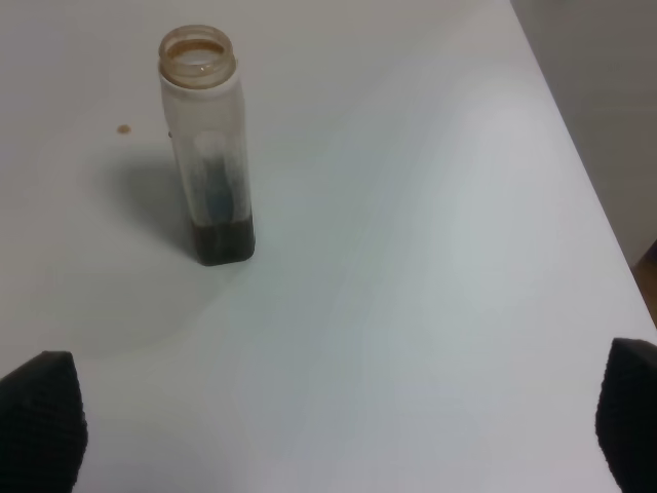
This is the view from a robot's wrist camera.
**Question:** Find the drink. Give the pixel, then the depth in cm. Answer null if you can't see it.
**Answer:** (222, 240), 39 centimeters

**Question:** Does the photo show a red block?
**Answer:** No.

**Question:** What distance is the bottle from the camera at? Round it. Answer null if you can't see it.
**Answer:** Around 32 centimeters.

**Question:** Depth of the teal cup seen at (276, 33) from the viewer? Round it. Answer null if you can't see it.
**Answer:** null

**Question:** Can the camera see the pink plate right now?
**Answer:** No.

